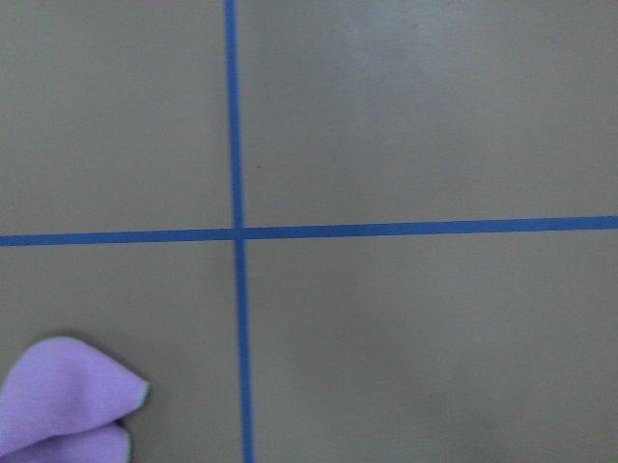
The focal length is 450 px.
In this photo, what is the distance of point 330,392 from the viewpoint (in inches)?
14.93

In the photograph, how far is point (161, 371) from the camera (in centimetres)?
40.3

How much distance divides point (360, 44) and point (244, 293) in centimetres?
23.2

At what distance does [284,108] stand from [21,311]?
12.45 inches

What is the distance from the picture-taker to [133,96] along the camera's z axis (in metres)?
0.403

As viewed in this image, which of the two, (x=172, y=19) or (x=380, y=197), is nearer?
(x=380, y=197)

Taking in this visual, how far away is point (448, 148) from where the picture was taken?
0.359m

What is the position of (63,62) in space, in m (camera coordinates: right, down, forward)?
(-0.230, -0.156, 0.414)

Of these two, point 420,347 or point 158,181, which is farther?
point 158,181

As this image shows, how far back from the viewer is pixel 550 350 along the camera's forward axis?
1.147ft

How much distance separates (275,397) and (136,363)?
0.435ft

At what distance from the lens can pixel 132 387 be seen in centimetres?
37.8

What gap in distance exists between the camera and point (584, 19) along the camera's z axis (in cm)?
34.0

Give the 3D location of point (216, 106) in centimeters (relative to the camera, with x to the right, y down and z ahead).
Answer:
(-8.2, -10.8, 39.0)

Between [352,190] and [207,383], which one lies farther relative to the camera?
[207,383]

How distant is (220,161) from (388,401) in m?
0.250

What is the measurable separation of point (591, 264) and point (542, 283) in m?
0.038

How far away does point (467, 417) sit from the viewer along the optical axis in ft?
1.185

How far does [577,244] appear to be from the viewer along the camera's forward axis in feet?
1.130

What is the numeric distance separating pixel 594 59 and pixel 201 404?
42.9cm

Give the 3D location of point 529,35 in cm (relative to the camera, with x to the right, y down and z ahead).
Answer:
(17.1, -15.2, 34.6)
